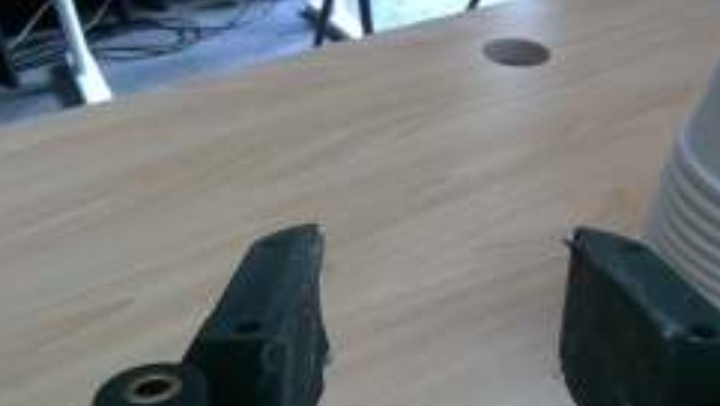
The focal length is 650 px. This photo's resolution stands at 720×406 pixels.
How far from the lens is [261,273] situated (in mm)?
91

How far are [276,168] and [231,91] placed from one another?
100 millimetres

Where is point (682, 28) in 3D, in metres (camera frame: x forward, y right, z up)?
(0.525, 0.261, 0.141)

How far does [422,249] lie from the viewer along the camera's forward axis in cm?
31.5

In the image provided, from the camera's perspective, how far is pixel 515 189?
35.2 centimetres

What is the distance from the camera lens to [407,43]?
0.51 metres

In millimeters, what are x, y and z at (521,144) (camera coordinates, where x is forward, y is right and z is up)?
(389, 97, 34)

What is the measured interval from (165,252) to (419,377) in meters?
0.14

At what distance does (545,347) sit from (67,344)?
19.9cm

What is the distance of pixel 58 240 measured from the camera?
1.074 ft

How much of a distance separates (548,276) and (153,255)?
188mm

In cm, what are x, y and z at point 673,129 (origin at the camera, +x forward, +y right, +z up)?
(39.8, 19.4, 4.5)

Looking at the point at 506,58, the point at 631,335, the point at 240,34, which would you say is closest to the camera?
the point at 631,335

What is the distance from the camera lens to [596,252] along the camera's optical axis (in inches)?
3.65

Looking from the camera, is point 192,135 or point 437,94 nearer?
point 192,135

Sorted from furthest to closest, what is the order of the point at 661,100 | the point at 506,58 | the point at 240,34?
the point at 240,34 → the point at 506,58 → the point at 661,100

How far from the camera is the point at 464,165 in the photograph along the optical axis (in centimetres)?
37.1

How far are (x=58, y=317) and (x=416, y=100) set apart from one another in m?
0.26

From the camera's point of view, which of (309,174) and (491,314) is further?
(309,174)

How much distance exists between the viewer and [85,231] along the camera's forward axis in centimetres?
33.3

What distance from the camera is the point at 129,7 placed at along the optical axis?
2.04 metres

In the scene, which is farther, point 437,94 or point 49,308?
point 437,94

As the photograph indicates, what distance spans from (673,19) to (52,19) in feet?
5.82
